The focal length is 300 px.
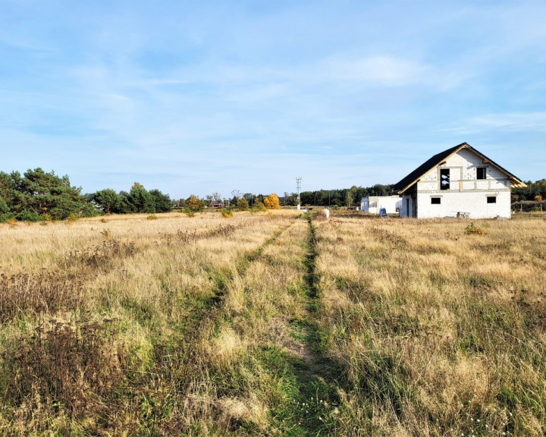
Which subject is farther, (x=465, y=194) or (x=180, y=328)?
(x=465, y=194)

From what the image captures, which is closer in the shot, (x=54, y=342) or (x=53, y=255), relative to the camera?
(x=54, y=342)

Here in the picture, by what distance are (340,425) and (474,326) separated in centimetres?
291

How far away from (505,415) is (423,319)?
2.05 m

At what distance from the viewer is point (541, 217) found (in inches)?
1152

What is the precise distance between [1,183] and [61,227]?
3397 centimetres

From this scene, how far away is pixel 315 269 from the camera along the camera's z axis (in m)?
8.53

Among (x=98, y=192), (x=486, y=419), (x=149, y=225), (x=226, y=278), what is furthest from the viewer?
(x=98, y=192)

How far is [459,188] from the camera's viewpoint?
96.4 feet

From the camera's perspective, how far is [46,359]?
10.3 ft

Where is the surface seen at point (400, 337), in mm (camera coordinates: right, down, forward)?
(1592, 1488, 3742)

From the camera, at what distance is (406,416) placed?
254 cm

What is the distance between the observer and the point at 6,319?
4.66 meters

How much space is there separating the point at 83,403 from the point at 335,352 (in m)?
2.77

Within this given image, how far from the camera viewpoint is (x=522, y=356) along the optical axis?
3533mm

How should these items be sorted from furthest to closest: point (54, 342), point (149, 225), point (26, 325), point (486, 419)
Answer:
point (149, 225), point (26, 325), point (54, 342), point (486, 419)

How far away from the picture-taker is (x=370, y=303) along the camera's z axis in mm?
5434

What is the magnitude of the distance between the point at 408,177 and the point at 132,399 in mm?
38373

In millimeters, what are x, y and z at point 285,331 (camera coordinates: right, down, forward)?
(195, 1751, 4641)

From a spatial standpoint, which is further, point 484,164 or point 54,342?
point 484,164

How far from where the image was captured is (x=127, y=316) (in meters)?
4.84

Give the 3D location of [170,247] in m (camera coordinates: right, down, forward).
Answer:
(-3.85, 1.10, 11.20)

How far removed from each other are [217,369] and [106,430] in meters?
1.22
